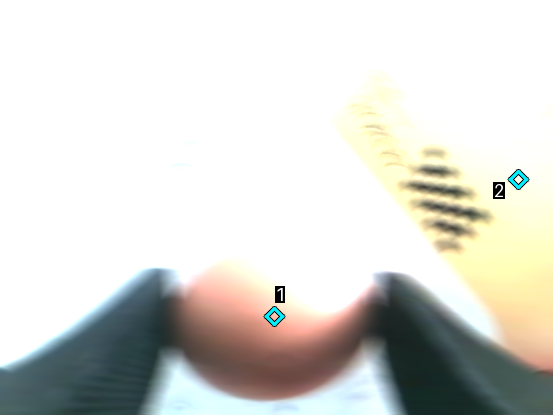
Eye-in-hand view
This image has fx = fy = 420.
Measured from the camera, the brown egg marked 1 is 0.09 metres away.
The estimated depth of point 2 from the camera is 0.17 metres.
